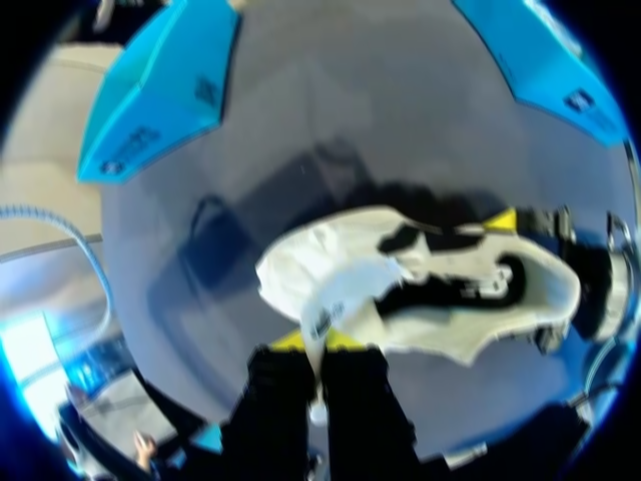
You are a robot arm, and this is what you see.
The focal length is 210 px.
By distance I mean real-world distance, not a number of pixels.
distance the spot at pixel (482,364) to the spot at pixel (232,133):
45.5 cm
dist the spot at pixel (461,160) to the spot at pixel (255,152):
23.3 cm
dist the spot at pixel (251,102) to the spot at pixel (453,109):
24.7 cm
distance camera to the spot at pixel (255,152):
23.0 cm
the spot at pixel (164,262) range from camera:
30.0 cm
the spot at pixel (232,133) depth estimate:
23.5 cm
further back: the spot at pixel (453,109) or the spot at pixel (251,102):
The spot at pixel (251,102)
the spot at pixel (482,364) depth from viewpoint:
18.7 cm
